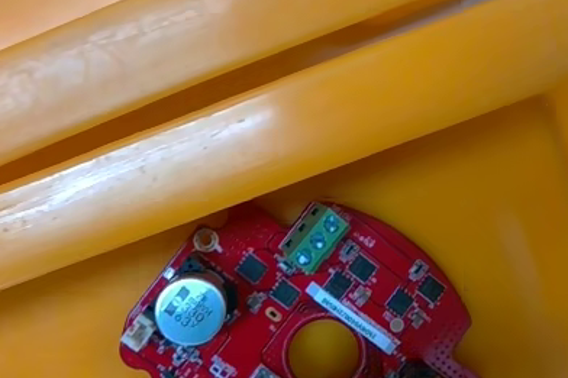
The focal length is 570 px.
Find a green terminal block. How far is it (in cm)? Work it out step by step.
Position in the image: (319, 232)
Edge pixels: (293, 264), (333, 212)
Span in pixels = √((333 − 293)² + (264 − 212)²) = 66 px
Actual span ≈ 1.5 cm
Distance from the camera = focal length × actual span / span in pixels = 570 × 1.5 / 66 = 13.0 cm
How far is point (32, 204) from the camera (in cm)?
8.5
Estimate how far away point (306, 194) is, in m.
0.15
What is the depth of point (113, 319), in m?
0.15
